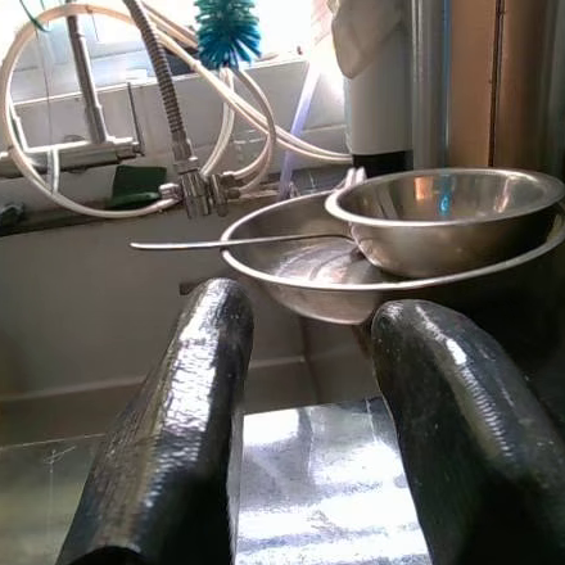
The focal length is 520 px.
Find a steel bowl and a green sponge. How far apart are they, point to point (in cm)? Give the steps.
Steel bowl: at (456, 227), depth ≈ 24.0 cm
Green sponge: at (136, 185), depth ≈ 62.3 cm
Offset across the image ≈ 25.6 cm
Depth offset = 62.3 − 24.0 = 38.3 cm
Straight-line distance = √(offset across the image² + depth offset²) = √(25.6² + 38.3²) = 46.1 cm
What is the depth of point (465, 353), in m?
0.071
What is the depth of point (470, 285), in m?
0.215
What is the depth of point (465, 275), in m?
0.210
